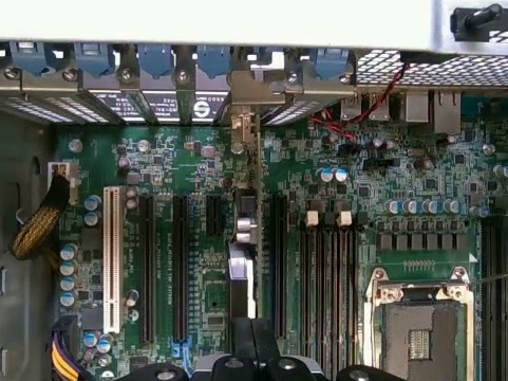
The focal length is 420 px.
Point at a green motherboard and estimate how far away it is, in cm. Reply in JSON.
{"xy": [368, 229], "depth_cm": 27.1}
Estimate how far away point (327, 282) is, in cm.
26.8
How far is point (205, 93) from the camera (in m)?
0.162
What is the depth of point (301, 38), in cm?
11.4
